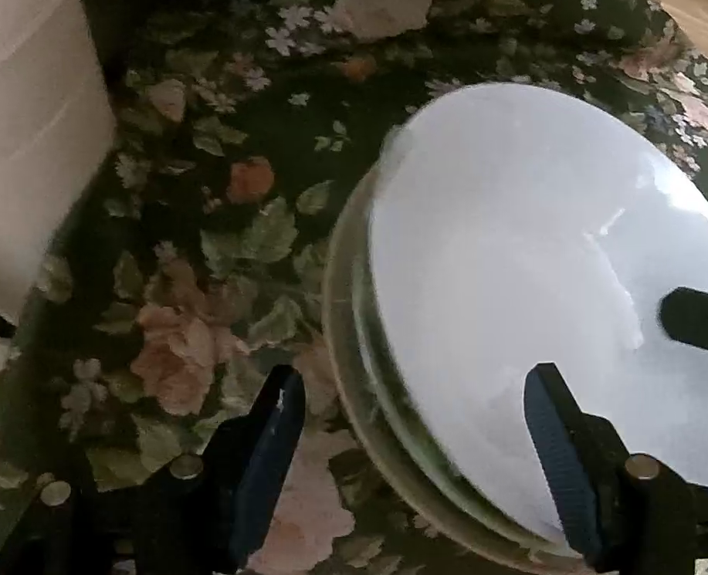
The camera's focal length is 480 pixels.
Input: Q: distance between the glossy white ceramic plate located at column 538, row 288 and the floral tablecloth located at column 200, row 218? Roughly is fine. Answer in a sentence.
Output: The distance of the glossy white ceramic plate located at column 538, row 288 from the floral tablecloth located at column 200, row 218 is about 13 cm.
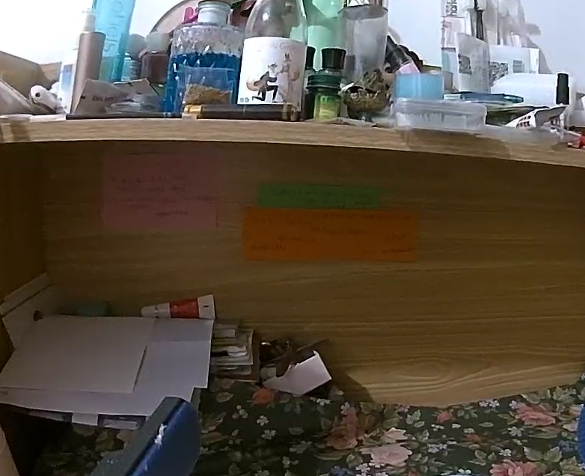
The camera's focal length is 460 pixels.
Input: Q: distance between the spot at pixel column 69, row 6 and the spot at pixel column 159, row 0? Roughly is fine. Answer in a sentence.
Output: The distance of the spot at pixel column 69, row 6 from the spot at pixel column 159, row 0 is about 13 cm.
